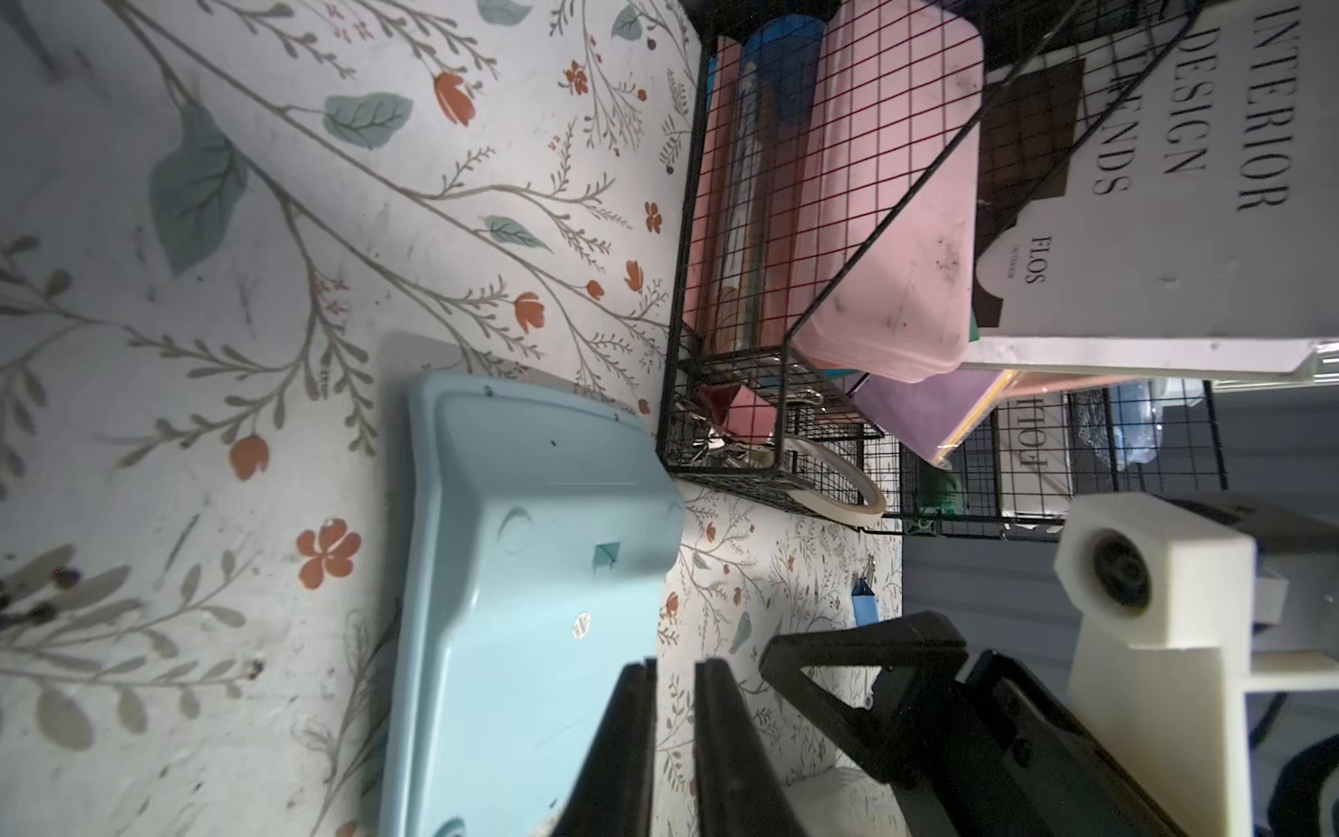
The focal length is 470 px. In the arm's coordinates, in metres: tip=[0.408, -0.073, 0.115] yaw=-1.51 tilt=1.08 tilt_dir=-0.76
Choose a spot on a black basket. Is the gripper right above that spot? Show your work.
Black basket: pixel (1039, 109)
Where the gripper would land: (493, 637)
Error right in the picture ≈ 0.236 m
Error up in the picture ≈ 0.244 m
Picture right, in the arm's axes = (cos(yaw), sin(yaw)) = (cos(-1.51), sin(-1.51)) = (0.061, -0.998)
Picture up, in the arm's axes = (-sin(yaw), cos(yaw)) = (0.998, 0.061)
Move = error right × picture right + error up × picture up = 0.236 × (0.061, -0.998) + 0.244 × (0.998, 0.061) = (0.258, -0.221) m
Target = tip + move = (0.408, -0.073) + (0.258, -0.221) = (0.666, -0.294) m
Length of the move = √(0.258² + (-0.221)²) = 0.340 m
Lined up (within 0.02 m)? 0.340 ≥ 0.02, so no
